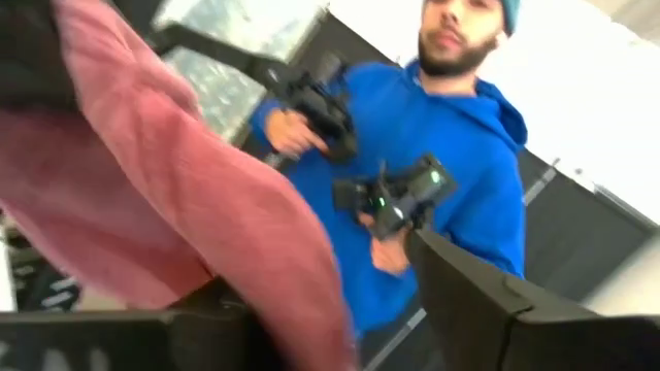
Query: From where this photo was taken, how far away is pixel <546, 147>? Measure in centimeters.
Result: roughly 189.5 cm
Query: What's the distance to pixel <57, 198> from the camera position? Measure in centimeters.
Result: roughly 11.2 cm
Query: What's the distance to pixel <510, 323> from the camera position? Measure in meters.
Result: roughly 0.060 m
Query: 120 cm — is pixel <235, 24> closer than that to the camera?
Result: no
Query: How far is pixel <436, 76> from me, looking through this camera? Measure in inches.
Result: roughly 29.6 in
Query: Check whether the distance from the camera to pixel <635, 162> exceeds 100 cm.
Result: yes
